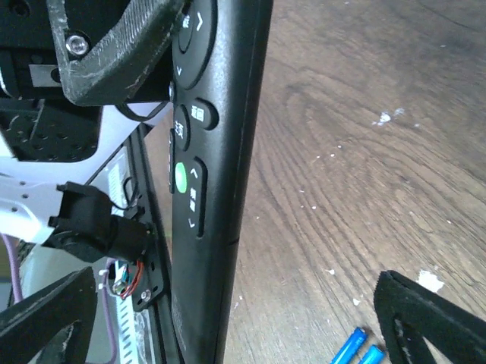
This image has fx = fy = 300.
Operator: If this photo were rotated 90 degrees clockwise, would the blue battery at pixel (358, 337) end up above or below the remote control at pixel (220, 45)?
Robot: Below.
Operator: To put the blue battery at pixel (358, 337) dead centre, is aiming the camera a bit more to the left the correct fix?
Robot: No.
